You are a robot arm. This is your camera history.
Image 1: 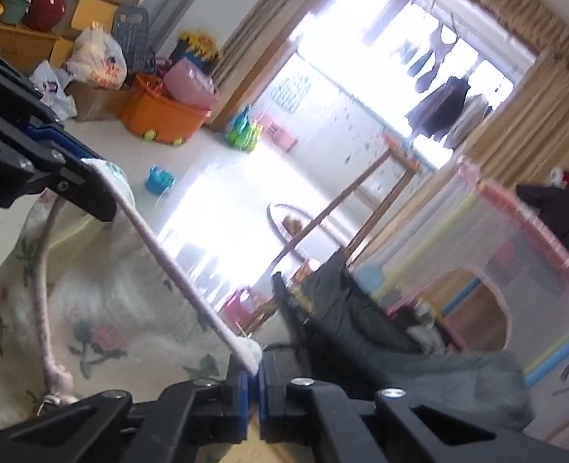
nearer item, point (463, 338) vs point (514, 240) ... point (514, 240)
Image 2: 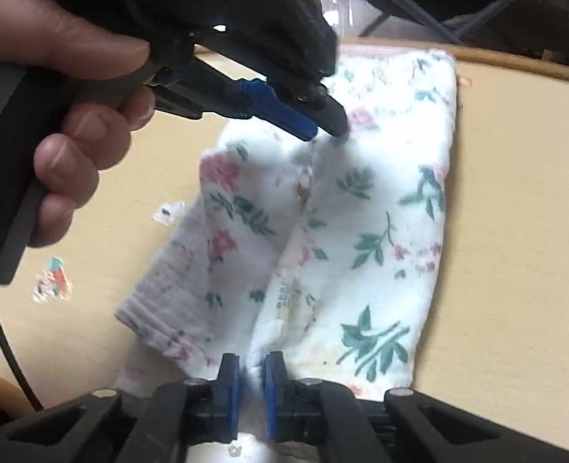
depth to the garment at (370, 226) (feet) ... 0.7
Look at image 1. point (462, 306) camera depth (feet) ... 8.9
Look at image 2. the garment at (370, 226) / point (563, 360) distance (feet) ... 0.4
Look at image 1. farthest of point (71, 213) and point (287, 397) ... point (71, 213)
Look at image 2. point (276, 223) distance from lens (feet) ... 0.7
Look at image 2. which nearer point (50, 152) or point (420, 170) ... point (50, 152)
